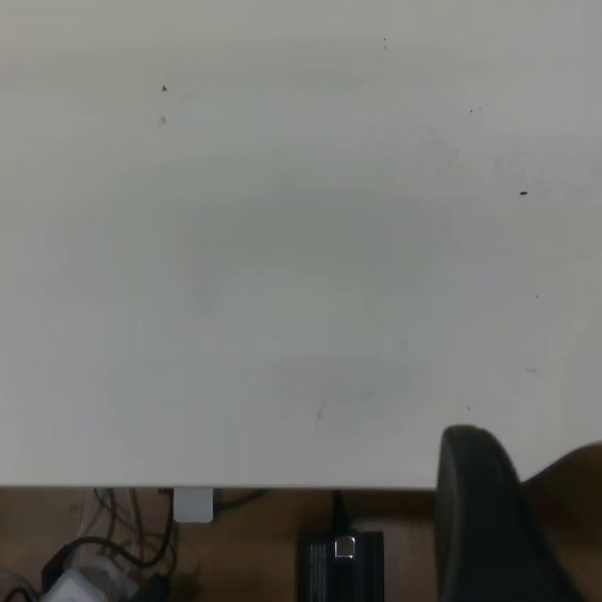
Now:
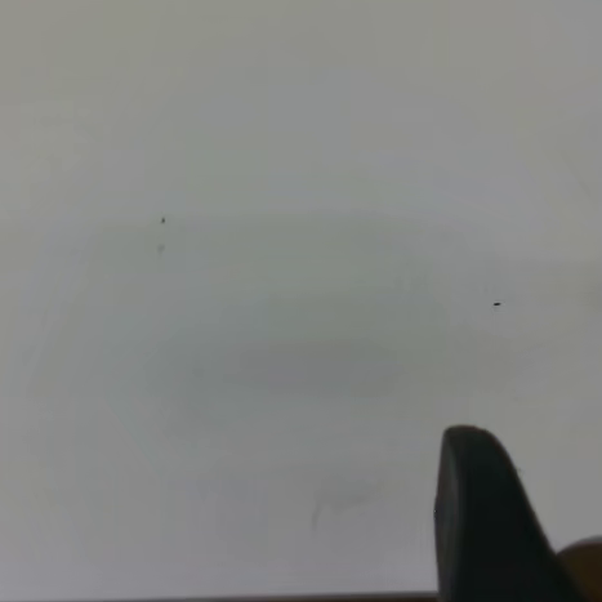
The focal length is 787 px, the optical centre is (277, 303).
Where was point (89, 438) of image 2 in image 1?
[88, 327]
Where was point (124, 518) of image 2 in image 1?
[126, 409]
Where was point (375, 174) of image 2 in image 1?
[398, 42]
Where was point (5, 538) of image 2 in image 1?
[6, 424]
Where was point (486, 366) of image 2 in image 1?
[506, 261]
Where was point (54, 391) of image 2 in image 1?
[51, 276]
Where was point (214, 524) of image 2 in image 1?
[217, 416]
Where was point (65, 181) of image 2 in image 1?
[55, 41]
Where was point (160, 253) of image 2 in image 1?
[160, 127]
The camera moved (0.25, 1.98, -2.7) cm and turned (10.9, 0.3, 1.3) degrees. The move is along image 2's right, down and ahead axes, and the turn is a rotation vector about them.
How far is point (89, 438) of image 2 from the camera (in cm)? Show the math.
Same point in image 1: (88, 327)
Lens distortion: small
With the camera's turn undone = (88, 327) rotated by (-10.9, -0.3, -1.3) degrees = (81, 484)
Parallax in y = 484 - 438 = 46 px
Pixels from centre = 484 - 303 = 181 px
Depth = (focal length * move down - pixels from centre * move ahead) / parallax = (787 * 1.98 - 181 * (-2.7)) / 46 = (1558.26 - (-488.7)) / 46 = 2046.96 / 46 = 44.5 cm
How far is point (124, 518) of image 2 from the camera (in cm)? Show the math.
Same point in image 1: (126, 409)
Lens distortion: small
With the camera's turn undone = (126, 409) rotated by (-10.9, -0.3, -1.3) degrees = (119, 571)
Parallax in y = 571 - 518 = 53 px
Pixels from centre = 571 - 303 = 268 px
Depth = (focal length * move down - pixels from centre * move ahead) / parallax = (787 * 1.98 - 268 * (-2.7)) / 53 = (1558.26 - (-723.6)) / 53 = 2281.86 / 53 = 43.1 cm
